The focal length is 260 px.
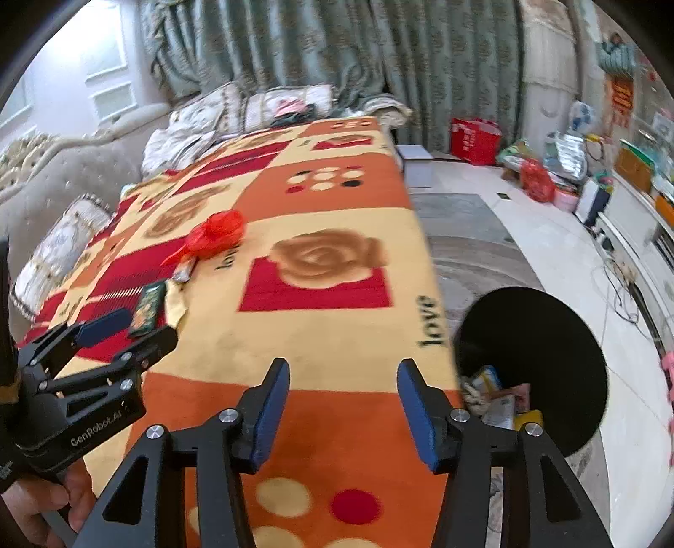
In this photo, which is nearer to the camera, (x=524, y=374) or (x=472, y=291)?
(x=524, y=374)

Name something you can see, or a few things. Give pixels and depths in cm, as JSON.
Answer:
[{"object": "blanket", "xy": [329, 337], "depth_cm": 22.9}, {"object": "packet", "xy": [147, 307], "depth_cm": 27.4}, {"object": "red bag", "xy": [215, 235], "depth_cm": 31.6}, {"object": "bin", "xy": [543, 358], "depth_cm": 27.3}, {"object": "small wrapper", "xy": [185, 269], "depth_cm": 30.8}]

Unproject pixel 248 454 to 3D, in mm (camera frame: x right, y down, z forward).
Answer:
(-27, 46, 64)

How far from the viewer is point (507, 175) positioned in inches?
56.83

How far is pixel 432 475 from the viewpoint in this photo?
0.468 ft

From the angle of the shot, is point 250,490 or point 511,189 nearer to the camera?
point 250,490

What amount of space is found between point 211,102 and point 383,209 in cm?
199.4

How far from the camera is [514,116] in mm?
1411

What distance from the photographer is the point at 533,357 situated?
288 millimetres

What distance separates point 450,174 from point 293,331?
1761 millimetres

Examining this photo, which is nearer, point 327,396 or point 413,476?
point 413,476

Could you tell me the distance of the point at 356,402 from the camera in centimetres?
18.7

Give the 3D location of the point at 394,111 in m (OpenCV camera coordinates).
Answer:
(0.273, -0.934, 1.023)

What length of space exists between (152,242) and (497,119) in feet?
8.156

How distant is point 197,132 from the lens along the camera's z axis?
135.0 centimetres

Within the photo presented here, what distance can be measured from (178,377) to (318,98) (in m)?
1.683

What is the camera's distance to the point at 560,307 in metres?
0.230

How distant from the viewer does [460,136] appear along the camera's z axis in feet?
5.213
